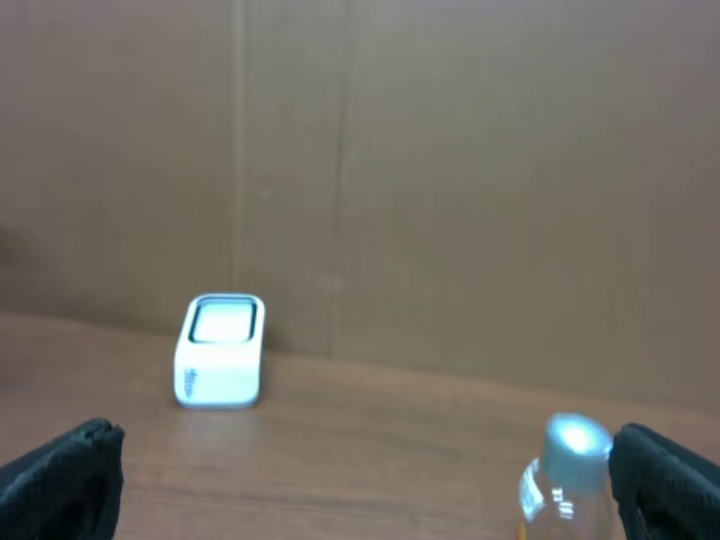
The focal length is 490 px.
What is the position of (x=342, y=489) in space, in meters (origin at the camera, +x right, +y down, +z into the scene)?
(-0.014, 0.188, 0.417)

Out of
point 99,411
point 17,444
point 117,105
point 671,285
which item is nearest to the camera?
point 17,444

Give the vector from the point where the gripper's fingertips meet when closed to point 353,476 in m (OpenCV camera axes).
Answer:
(-0.009, 0.150, 0.340)

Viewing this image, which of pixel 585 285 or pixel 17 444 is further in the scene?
pixel 585 285

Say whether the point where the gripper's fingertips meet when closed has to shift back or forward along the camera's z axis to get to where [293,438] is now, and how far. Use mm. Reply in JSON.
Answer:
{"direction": "forward", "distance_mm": 390}

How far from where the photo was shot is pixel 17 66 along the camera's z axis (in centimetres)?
68.4

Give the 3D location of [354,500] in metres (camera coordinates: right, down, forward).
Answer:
(-0.004, 0.192, 0.405)

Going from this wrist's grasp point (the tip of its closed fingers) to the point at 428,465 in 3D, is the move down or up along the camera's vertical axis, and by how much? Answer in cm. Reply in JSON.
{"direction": "down", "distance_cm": 14.9}

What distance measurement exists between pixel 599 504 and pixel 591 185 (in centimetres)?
41.4

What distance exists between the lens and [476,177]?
0.574m

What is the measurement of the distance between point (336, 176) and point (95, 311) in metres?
0.435

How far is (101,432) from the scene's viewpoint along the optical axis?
90 mm

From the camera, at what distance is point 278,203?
0.639 m

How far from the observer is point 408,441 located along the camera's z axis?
48.9 centimetres

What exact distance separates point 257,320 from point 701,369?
1.748ft

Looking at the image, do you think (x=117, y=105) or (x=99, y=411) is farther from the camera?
(x=117, y=105)

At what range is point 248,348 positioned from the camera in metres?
0.538

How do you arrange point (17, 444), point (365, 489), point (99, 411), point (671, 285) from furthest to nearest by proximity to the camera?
point (671, 285)
point (99, 411)
point (17, 444)
point (365, 489)

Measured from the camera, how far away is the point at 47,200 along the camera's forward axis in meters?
0.725

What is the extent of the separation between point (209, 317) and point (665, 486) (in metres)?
0.548

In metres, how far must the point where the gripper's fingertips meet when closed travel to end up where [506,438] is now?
0.453

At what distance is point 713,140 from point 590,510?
0.471m

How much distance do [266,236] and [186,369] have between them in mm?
209

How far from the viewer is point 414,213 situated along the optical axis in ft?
1.971

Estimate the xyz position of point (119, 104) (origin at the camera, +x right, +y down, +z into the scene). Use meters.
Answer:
(-0.323, -0.223, 0.661)

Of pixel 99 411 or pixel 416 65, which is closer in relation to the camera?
pixel 99 411

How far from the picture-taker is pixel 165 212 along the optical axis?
0.682 meters
